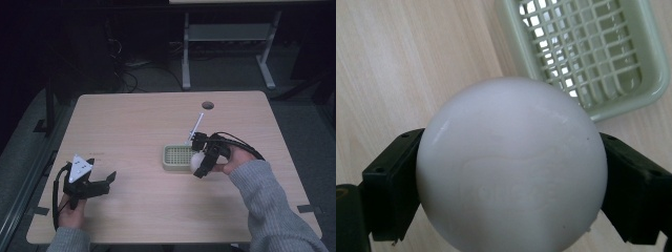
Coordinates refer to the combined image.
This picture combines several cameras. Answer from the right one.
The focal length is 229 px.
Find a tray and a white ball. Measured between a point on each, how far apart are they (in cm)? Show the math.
Tray: at (596, 58), depth ≈ 16.1 cm
White ball: at (512, 169), depth ≈ 6.6 cm
Gap across the image ≈ 9.5 cm
Depth gap = 16.1 - 6.6 = 9.5 cm
Total distance = √(gap across the image² + depth gap²) = √(9.5² + 9.5²) = 13.4 cm
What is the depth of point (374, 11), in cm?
18.4
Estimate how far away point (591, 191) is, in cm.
7.0
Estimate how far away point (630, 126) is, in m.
0.18
